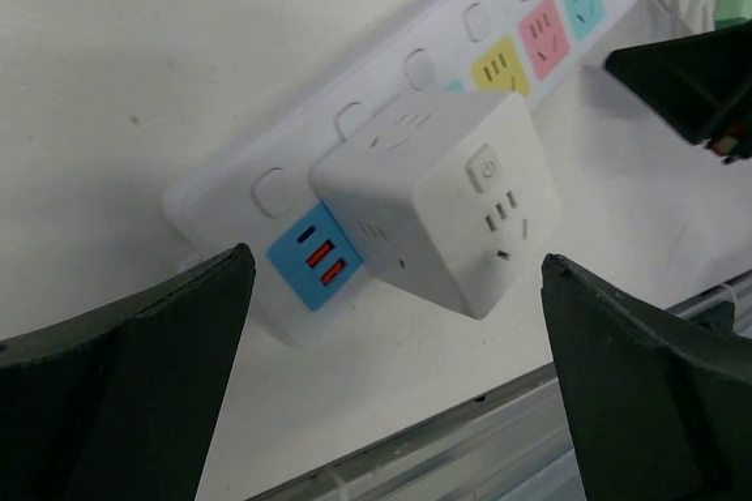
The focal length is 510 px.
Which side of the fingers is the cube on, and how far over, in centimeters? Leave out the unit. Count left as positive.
-1.7
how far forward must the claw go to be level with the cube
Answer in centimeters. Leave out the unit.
1.9
